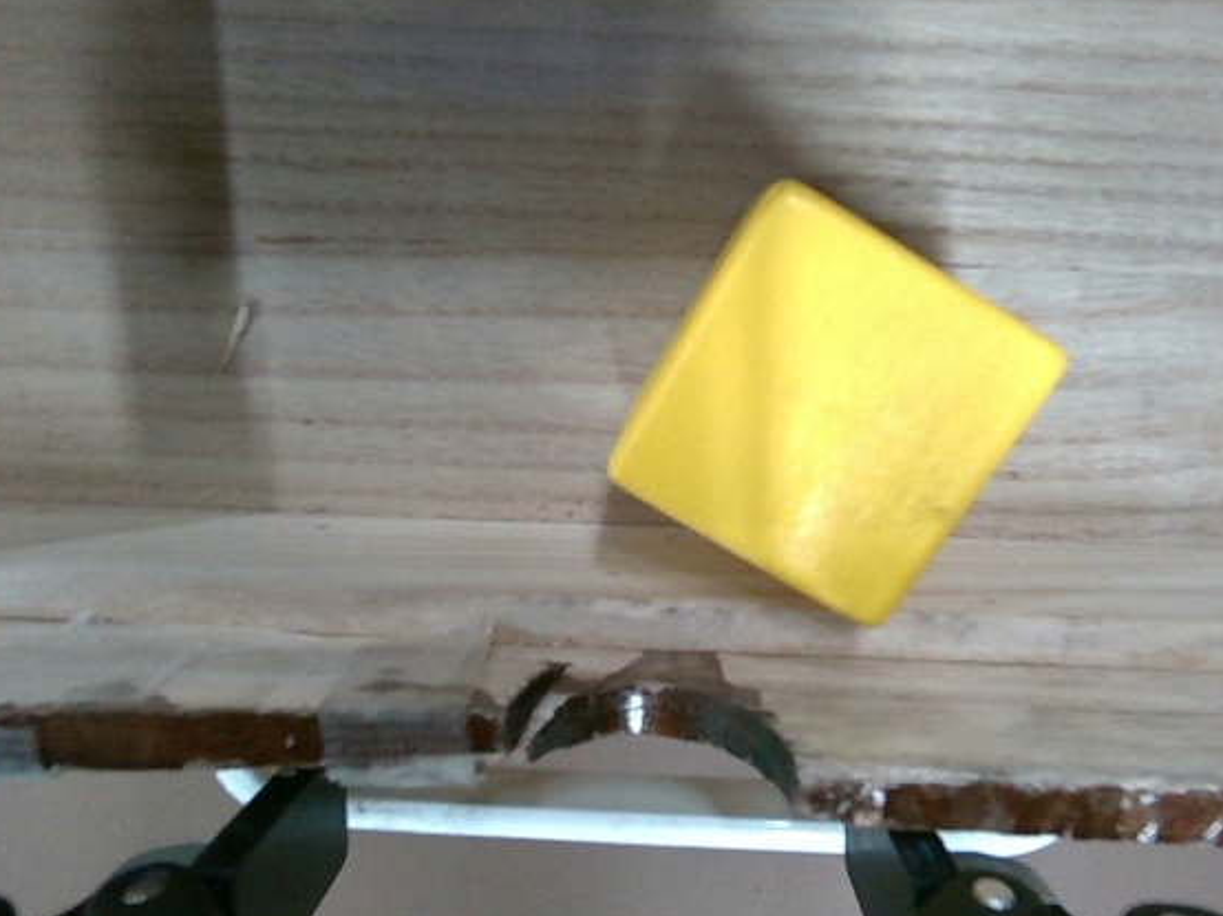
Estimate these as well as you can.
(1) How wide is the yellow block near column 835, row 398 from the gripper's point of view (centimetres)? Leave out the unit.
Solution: 4.9
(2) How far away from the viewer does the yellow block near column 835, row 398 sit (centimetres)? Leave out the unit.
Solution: 12.1
